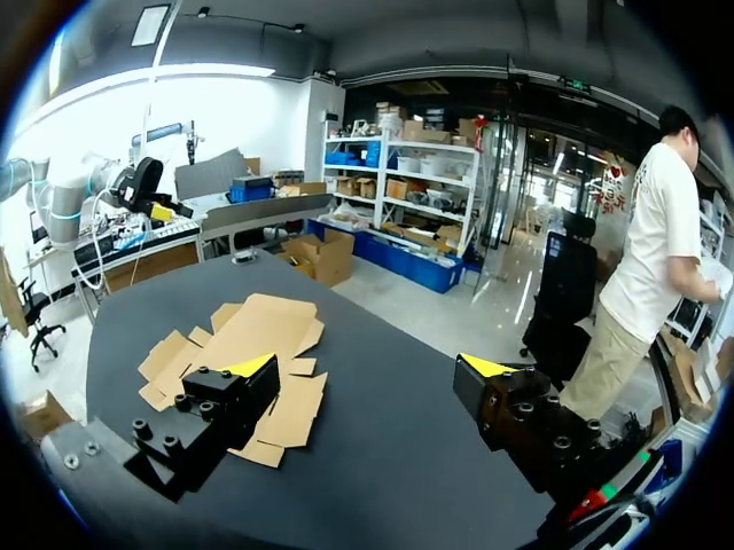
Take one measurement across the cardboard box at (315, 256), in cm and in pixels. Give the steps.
Physical span ≈ 56.6 cm
Endpoints: (291, 254), (351, 259)
Span in pixels = √((351 − 291)² + (259 − 254)²) = 60 px
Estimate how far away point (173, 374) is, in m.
0.31
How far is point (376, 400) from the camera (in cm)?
34.8
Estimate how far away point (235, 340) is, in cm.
42.6
